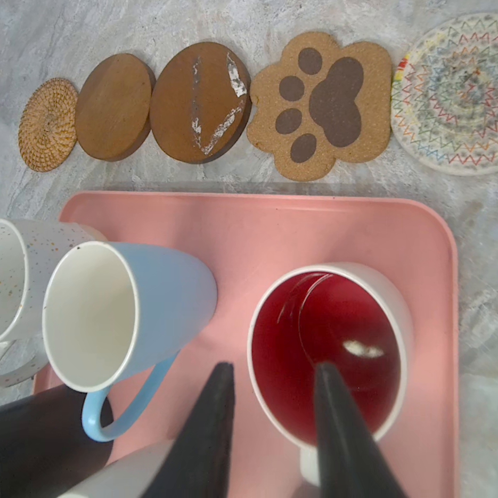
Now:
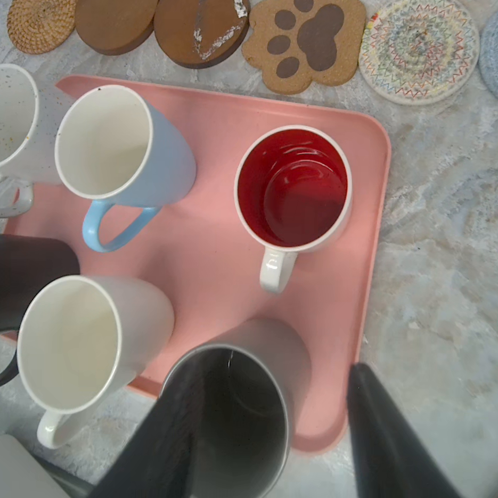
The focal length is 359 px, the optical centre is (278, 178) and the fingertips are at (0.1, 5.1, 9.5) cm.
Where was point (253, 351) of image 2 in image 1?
out of view
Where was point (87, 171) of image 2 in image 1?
[82, 343]
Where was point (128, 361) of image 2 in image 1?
out of view
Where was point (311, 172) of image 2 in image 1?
[351, 294]
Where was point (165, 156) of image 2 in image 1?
[170, 294]
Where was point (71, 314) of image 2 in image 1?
out of view
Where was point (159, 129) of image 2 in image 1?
[156, 268]
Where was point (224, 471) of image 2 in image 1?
out of view
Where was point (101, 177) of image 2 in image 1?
[97, 350]
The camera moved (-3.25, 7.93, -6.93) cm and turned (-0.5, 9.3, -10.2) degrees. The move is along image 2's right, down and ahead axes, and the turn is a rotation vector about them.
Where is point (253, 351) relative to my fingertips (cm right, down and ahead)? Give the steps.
Match in image 1: out of view, so can't triangulate
Depth ≈ 20.9 cm
Right of the camera ≈ -1.4 cm
Down from the camera ≈ 9.4 cm
From the fingertips = (right, down, depth) - fingertips = (-1.4, 9.4, 20.9) - (0.1, 5.1, 9.5) = (-1.5, 4.3, 11.4) cm
Between the fingers? no
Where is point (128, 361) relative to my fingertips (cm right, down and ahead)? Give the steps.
Match in image 1: out of view, so can't triangulate
Depth ≈ 24.8 cm
Right of the camera ≈ -10.3 cm
Down from the camera ≈ 11.8 cm
From the fingertips = (right, down, depth) - fingertips = (-10.3, 11.8, 24.8) - (0.1, 5.1, 9.5) = (-10.4, 6.7, 15.3) cm
Between the fingers? no
